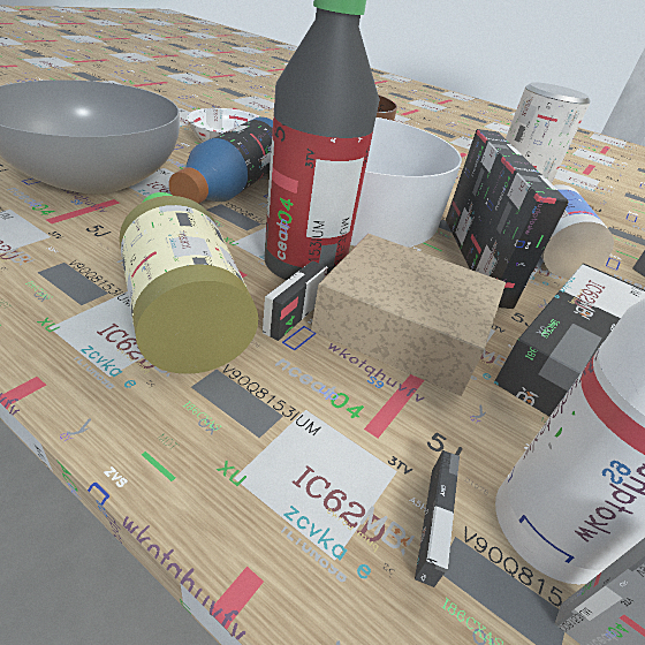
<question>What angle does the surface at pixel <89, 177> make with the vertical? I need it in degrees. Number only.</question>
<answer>35</answer>
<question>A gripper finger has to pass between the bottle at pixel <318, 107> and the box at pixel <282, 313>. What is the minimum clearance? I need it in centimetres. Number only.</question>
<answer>1.4</answer>
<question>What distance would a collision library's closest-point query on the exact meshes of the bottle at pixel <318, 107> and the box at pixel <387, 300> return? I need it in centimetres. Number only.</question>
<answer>1.1</answer>
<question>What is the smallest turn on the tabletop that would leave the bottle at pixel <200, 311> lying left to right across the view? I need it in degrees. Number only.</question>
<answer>67</answer>
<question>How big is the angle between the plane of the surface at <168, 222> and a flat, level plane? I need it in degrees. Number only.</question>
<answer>8</answer>
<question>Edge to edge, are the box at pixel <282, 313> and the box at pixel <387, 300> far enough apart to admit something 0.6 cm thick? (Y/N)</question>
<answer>Y</answer>
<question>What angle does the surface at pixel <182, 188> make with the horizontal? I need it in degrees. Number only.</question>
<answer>90</answer>
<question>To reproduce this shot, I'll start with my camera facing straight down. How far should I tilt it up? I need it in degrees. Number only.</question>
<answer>51</answer>
